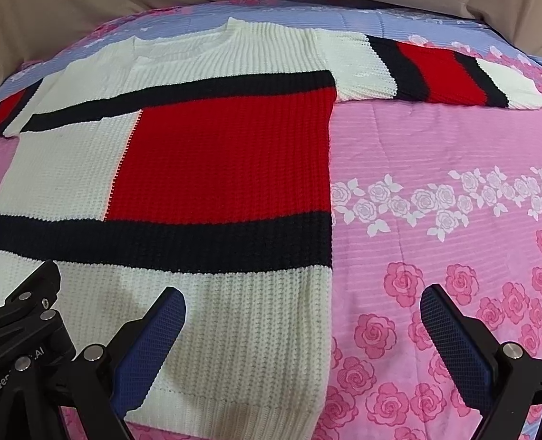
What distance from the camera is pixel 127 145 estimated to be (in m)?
0.296

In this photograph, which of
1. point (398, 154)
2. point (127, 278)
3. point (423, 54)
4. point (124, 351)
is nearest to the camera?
point (124, 351)

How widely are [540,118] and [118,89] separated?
0.662m

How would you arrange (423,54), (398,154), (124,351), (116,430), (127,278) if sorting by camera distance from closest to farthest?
(116,430)
(124,351)
(127,278)
(398,154)
(423,54)

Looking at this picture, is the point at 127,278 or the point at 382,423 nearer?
the point at 382,423

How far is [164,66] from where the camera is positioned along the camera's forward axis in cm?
36.7

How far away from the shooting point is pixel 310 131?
28.5 centimetres

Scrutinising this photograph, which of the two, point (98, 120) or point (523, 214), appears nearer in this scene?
point (523, 214)

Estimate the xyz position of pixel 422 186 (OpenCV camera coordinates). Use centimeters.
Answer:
(14.8, -3.2, 26.0)

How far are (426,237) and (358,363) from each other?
0.126 meters

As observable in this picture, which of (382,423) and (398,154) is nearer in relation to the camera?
(382,423)

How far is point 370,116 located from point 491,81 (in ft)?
0.855

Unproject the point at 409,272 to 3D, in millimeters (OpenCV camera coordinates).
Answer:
(114, 45, 224)

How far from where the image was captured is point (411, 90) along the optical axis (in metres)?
0.316

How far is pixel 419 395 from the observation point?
0.176m

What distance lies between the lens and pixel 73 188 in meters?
0.271

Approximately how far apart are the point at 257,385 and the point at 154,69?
41.0cm

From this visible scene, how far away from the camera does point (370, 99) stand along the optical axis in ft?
1.061

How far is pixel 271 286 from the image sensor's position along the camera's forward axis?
0.714 ft

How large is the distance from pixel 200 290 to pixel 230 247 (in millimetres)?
42

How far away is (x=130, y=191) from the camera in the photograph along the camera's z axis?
264 mm

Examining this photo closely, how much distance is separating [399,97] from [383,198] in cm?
15.1

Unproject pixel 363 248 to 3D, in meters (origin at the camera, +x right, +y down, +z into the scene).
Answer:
(0.077, 0.024, 0.238)
